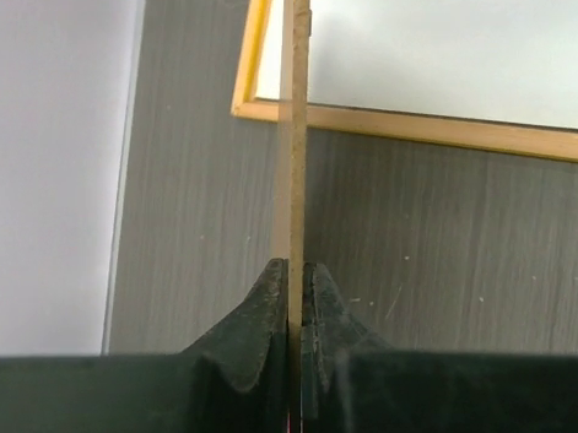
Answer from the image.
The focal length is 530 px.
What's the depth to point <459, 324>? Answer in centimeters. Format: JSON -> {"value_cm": 44.1}
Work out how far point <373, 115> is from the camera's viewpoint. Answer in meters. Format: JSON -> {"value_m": 0.487}
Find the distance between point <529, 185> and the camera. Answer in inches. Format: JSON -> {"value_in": 16.1}
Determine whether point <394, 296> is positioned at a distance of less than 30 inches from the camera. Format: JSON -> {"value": true}
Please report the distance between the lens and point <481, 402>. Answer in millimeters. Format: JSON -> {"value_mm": 32}
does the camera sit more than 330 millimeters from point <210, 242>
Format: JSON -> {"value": true}
